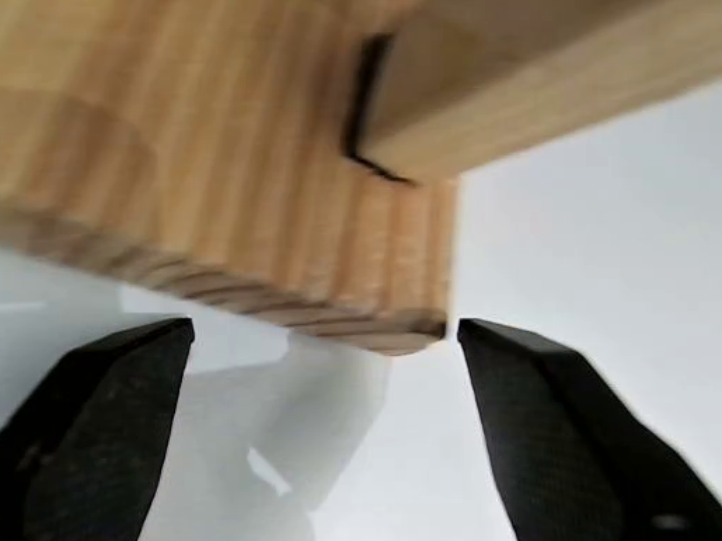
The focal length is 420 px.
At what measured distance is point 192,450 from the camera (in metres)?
0.094

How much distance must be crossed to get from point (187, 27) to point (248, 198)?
39 mm

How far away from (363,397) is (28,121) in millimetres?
95

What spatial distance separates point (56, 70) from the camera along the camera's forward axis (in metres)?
0.078

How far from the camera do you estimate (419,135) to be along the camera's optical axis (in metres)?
0.089

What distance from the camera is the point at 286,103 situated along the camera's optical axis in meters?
0.100

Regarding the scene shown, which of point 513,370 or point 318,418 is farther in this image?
point 318,418

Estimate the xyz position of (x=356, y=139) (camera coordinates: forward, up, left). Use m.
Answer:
(0.105, 0.031, 0.001)

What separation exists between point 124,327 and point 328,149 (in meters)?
0.063

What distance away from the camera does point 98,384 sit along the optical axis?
0.060 meters

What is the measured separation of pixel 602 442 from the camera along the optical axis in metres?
0.056

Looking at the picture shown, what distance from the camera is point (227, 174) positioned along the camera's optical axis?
0.089 meters

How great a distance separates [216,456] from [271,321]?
3.5 centimetres

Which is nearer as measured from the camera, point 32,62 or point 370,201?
point 32,62

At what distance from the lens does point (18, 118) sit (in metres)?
0.073

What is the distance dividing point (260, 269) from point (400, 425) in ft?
0.205

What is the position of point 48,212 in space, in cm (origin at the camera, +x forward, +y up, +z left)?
(7.4, 1.0, 5.5)

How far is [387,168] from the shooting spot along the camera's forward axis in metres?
0.104

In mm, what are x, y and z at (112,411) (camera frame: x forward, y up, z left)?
(63, -22, 39)

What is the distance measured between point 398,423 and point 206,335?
0.191ft

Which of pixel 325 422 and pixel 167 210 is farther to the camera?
pixel 325 422
